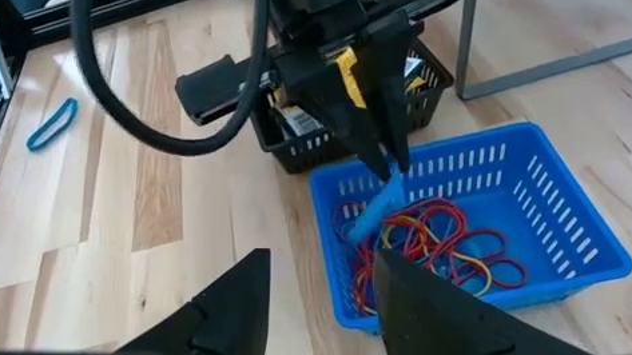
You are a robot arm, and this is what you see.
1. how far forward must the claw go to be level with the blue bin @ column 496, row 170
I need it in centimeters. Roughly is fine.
The remaining forward travel before the fingers are even with the blue bin @ column 496, row 170 is 20 centimeters.
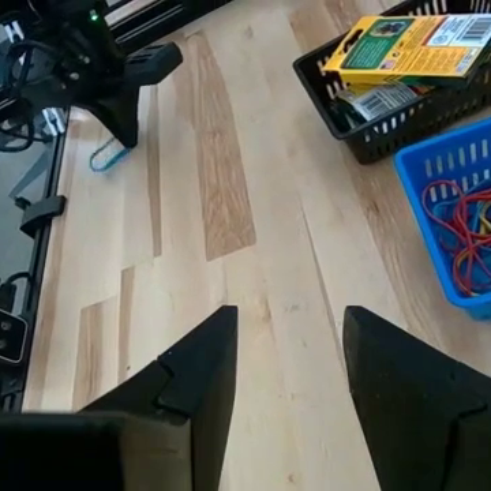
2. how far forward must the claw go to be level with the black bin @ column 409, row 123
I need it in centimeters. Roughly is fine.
The remaining forward travel before the fingers are even with the black bin @ column 409, row 123 is 24 centimeters.
